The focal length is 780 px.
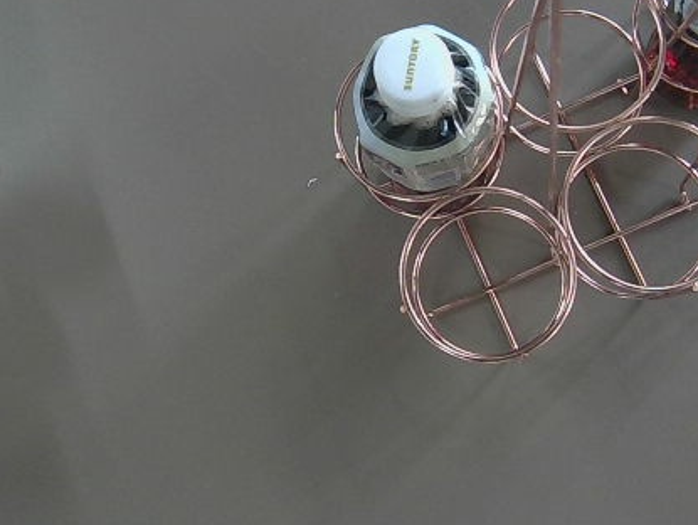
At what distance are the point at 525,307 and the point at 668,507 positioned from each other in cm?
14.4

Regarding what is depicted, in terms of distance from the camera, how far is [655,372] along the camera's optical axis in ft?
1.521

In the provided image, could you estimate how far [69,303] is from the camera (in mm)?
544

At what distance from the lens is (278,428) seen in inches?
19.93

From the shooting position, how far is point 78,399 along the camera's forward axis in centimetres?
53.5

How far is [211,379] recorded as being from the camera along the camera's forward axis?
0.519 m

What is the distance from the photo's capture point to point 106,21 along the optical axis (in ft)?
1.845

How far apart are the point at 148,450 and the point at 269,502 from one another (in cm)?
8.8

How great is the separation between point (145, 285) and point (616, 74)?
1.110 ft

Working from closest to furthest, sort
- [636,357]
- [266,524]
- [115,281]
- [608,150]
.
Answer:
[608,150] → [636,357] → [266,524] → [115,281]

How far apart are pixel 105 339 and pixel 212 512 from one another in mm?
135

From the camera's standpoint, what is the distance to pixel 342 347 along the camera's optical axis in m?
0.504

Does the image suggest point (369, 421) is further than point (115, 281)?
No

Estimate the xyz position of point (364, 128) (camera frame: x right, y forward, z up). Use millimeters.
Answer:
(7, 335, 57)

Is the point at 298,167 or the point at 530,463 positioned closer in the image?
the point at 530,463

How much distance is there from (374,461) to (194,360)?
0.443 ft

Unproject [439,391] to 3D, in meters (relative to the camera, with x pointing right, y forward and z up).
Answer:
(0.057, 0.488, -0.081)

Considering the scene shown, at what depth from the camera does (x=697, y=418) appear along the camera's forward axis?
0.456 metres

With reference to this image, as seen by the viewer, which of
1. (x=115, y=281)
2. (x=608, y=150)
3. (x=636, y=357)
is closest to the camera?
(x=608, y=150)

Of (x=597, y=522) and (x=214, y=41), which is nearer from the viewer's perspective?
(x=597, y=522)

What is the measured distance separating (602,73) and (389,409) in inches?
10.00

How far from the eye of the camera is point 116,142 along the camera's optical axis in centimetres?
55.1

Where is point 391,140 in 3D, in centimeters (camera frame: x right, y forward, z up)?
(1.8, 32.8, 5.1)
